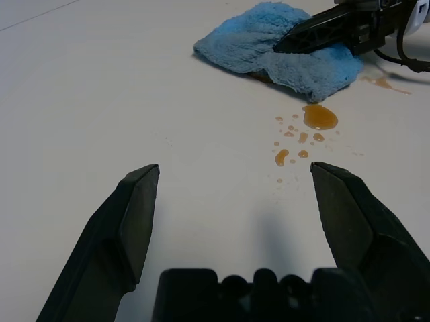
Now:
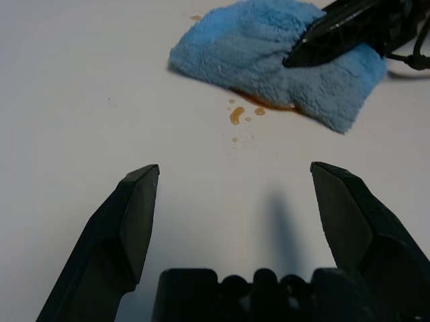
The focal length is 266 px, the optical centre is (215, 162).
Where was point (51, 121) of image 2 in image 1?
[107, 155]
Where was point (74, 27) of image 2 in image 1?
[130, 72]
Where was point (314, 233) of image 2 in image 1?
hidden
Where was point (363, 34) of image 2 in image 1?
moved
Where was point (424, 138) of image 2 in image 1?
out of view
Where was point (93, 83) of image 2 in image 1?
[144, 122]
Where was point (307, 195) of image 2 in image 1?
hidden
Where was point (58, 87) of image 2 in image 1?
[115, 125]
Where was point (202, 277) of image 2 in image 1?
on the gripper
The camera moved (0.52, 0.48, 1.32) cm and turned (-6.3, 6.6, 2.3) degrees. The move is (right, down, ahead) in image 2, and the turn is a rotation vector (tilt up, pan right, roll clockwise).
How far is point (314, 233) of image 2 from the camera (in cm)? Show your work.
Match in image 1: hidden, so can't triangulate
Depth by eye ≈ 15.5 cm
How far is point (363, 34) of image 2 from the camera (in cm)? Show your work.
Match in image 1: it moved, so can't triangulate
Depth by eye ≈ 19.2 cm
